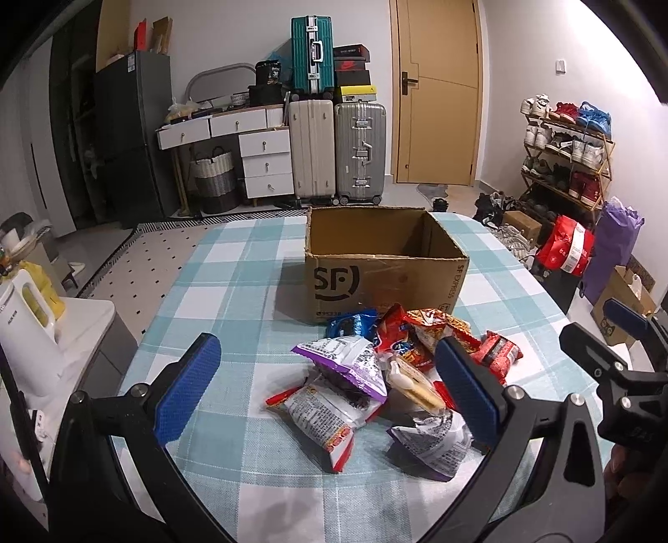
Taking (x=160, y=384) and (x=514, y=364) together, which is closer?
(x=160, y=384)

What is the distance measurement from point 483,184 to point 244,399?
8.720 feet

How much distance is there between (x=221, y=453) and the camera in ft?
0.614

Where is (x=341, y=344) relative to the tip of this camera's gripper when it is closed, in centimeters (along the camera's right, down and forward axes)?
(1.3, 4.0, 9.8)

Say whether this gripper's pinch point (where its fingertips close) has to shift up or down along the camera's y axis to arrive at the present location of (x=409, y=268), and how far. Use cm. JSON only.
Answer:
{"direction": "up", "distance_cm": 2.9}

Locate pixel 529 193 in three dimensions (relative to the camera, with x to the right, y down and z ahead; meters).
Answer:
(1.445, -0.502, 1.363)

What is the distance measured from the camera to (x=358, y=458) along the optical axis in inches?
7.50

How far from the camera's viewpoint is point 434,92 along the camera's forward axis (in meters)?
1.752

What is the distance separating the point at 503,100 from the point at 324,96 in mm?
1617

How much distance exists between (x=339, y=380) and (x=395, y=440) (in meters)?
0.088

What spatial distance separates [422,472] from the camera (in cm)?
16.9

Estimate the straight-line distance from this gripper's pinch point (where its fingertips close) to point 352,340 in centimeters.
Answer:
11.5

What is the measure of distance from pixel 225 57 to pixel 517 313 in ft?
7.563

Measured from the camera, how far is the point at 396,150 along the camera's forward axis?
2069mm

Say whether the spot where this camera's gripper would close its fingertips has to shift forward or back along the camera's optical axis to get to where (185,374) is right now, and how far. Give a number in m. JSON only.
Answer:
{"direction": "back", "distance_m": 0.058}

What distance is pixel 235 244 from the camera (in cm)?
52.8

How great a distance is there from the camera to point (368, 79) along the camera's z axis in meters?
1.459

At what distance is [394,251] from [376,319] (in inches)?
6.97

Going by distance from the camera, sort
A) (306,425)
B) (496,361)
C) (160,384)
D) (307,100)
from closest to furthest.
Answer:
(160,384), (306,425), (496,361), (307,100)

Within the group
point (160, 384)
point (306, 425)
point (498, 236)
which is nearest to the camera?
point (160, 384)

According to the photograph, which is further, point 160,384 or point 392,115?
point 392,115

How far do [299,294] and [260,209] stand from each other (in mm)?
1550

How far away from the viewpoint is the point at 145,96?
3.824 ft

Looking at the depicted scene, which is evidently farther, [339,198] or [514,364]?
[339,198]

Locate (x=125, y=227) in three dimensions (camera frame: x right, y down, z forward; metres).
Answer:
(-1.740, -0.311, 1.699)

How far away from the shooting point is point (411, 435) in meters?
0.174

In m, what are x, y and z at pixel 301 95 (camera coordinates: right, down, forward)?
(-0.171, -1.118, 1.449)
